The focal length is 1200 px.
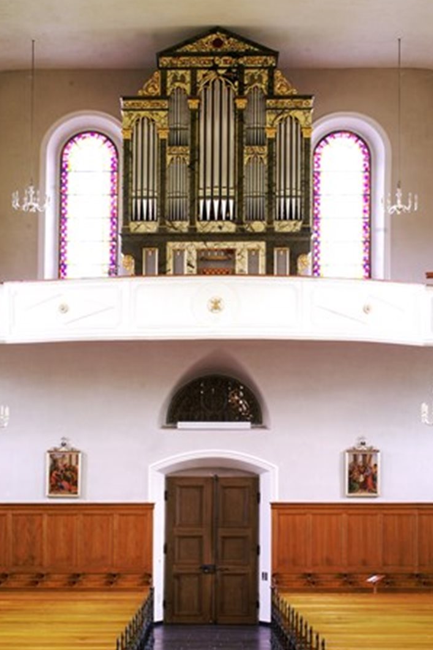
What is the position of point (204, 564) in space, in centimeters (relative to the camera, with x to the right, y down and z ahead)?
(-22, 443, 2219)

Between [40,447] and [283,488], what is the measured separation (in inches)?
175

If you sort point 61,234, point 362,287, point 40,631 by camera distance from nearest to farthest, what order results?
point 40,631
point 362,287
point 61,234

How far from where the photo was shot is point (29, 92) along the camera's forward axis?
23.0 meters

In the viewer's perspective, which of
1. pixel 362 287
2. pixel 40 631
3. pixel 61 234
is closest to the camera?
pixel 40 631

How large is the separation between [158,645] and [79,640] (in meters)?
5.59

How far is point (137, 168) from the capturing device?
2133 centimetres

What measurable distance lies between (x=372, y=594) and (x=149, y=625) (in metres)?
3.81

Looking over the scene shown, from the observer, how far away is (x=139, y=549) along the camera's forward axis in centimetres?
2160

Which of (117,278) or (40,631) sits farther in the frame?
(117,278)

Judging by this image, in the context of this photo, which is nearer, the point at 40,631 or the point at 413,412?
the point at 40,631

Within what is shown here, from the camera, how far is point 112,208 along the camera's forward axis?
2332cm

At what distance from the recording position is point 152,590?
2064cm

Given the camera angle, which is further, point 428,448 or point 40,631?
point 428,448

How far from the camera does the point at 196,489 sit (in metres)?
22.4

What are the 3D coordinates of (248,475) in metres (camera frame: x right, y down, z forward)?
(0.60, 2.81, 22.31)

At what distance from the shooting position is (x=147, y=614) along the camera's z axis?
62.3 ft

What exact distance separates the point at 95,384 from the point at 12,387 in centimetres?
149

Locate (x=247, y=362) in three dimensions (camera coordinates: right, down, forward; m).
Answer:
(0.56, 0.67, 21.56)

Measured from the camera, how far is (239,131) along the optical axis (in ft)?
69.8

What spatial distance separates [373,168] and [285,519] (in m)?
7.00

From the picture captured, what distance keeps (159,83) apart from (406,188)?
510 centimetres

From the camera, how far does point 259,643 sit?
19954 millimetres
